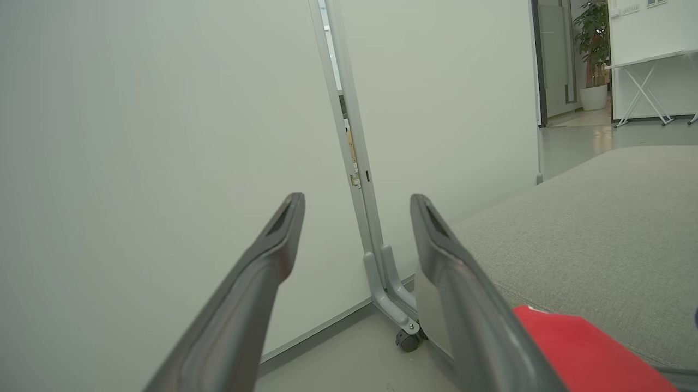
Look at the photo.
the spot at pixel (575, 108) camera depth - 161.4 in
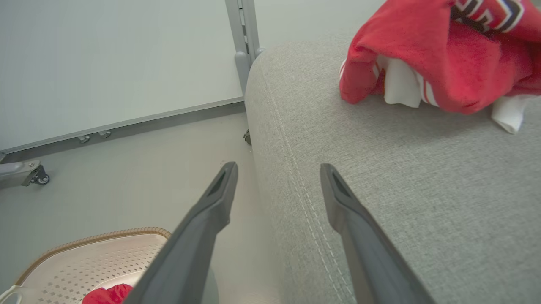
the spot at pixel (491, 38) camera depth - 5.3 in
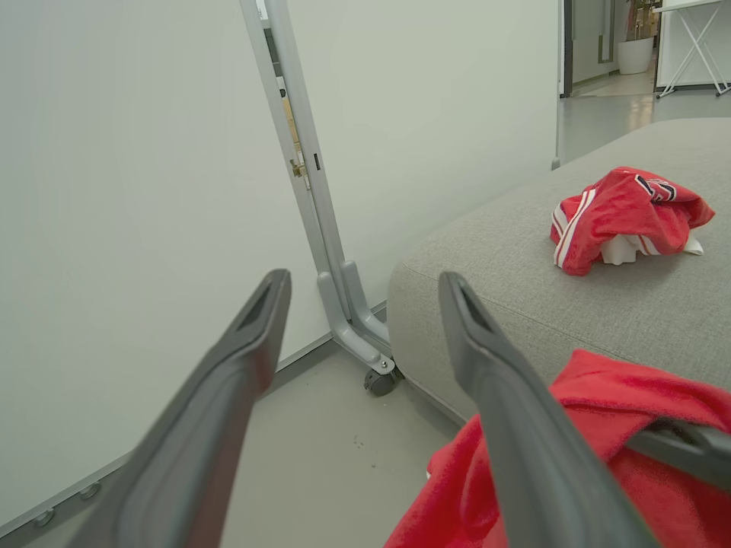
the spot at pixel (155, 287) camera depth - 25.9 in
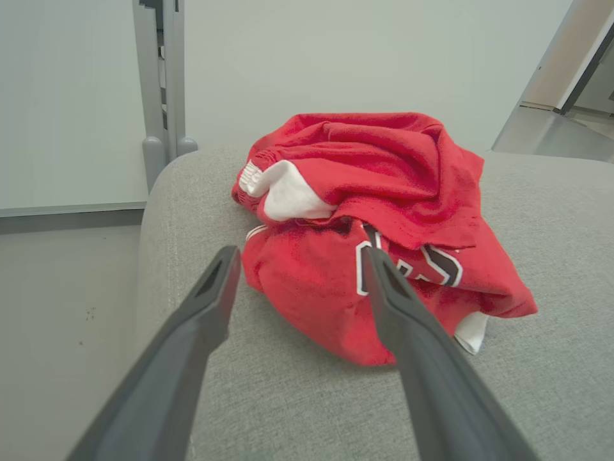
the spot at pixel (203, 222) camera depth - 11.6 in
